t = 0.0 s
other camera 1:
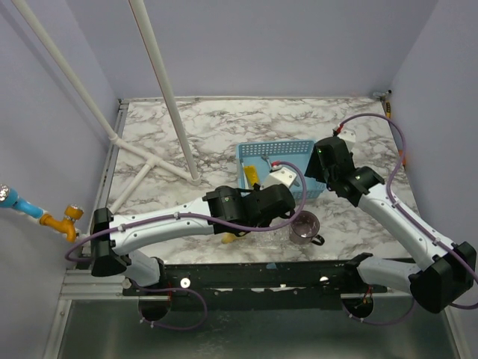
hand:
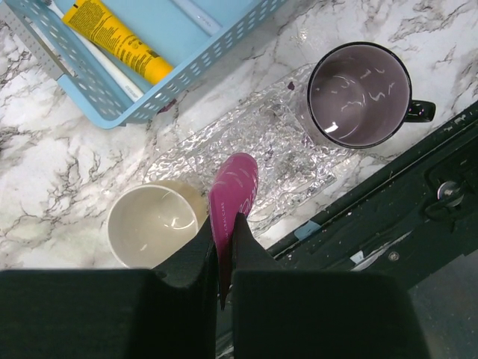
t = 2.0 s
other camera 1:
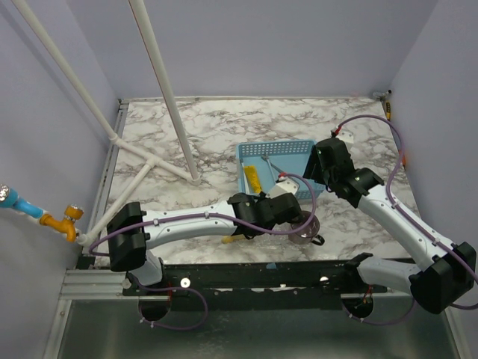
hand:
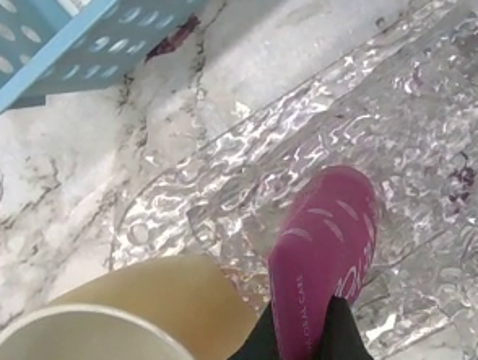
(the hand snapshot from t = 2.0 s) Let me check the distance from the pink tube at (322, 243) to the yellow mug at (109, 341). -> Roughly 14.3 centimeters.
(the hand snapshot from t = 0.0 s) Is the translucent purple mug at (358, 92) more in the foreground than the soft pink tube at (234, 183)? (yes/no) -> no
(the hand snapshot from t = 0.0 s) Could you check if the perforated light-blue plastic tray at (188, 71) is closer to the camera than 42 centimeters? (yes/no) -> yes
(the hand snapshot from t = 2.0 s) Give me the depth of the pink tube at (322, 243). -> Roughly 13.3 centimeters.
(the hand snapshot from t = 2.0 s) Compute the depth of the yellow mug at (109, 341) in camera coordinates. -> 24.9 centimeters or so.
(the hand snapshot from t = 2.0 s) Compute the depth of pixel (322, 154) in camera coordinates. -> It's 26.3 centimeters away.
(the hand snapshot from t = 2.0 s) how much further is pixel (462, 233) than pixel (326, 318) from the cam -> 12.5 centimeters farther.
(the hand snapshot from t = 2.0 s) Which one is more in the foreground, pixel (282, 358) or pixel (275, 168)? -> Closer: pixel (282, 358)
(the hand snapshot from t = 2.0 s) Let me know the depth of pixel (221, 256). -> The depth is 27.9 centimeters.
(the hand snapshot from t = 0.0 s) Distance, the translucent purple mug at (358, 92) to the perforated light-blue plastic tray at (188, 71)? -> It comes to 18.5 centimeters.
